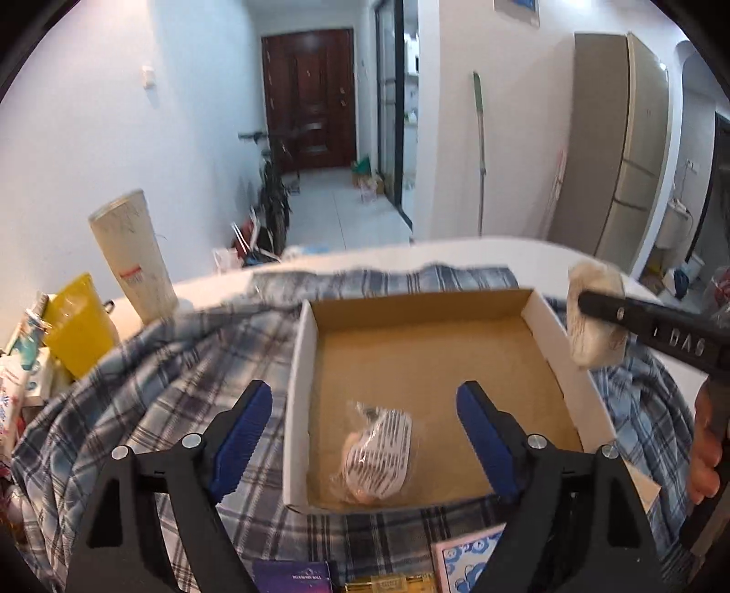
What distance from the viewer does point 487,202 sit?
1422 millimetres

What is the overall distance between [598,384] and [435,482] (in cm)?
18.2

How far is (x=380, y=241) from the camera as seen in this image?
2.01 m

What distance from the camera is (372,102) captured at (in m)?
2.49

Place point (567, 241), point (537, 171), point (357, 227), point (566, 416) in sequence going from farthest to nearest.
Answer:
point (357, 227), point (567, 241), point (537, 171), point (566, 416)

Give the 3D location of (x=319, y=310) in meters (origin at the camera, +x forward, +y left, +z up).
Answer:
(0.260, 0.042, -0.003)

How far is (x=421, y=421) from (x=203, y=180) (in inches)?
65.07

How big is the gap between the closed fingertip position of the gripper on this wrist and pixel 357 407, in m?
0.10

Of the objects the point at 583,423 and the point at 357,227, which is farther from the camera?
the point at 357,227

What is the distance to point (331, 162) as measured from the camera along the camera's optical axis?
3.59 m

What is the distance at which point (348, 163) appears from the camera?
3.63 meters

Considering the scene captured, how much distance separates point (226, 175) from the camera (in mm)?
1677

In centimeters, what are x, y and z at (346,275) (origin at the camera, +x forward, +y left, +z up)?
(36.2, 2.4, 4.2)

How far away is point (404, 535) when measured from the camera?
0.461 feet

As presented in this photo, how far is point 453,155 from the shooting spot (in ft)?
4.05

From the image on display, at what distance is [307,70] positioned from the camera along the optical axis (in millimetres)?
2640

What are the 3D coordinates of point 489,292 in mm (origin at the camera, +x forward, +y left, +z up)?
(262, -125, 16)

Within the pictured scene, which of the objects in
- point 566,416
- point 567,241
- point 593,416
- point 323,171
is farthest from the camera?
point 323,171

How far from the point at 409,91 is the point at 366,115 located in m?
1.18

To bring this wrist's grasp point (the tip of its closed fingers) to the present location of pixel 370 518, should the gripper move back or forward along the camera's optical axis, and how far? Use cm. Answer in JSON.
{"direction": "forward", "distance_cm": 2.1}

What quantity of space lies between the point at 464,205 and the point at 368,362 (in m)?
1.43

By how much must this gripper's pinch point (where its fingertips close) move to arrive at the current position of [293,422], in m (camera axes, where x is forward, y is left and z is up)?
(0.041, 0.047, -0.041)

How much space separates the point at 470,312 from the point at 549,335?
0.09m

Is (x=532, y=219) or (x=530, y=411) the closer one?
(x=530, y=411)

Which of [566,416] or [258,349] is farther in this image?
[258,349]

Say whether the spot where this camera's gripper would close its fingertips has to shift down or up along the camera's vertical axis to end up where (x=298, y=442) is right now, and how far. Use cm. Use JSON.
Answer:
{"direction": "down", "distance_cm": 5.6}

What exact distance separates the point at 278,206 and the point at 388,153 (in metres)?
1.36
